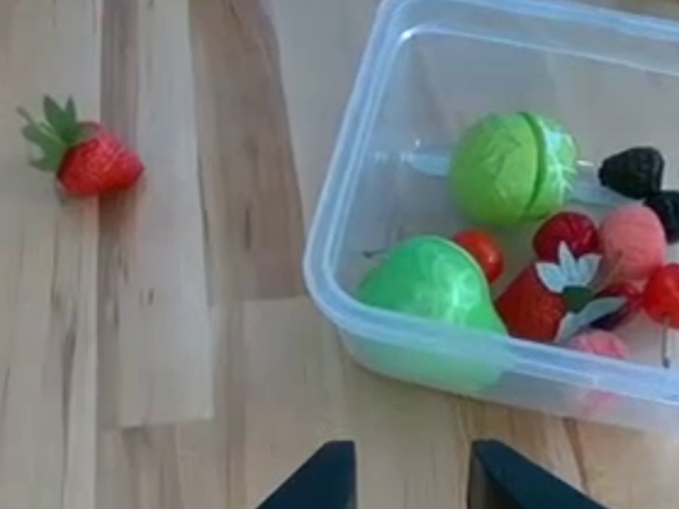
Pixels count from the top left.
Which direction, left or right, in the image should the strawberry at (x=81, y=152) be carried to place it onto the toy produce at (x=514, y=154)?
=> right
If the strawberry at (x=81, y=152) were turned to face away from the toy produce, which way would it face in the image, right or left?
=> left
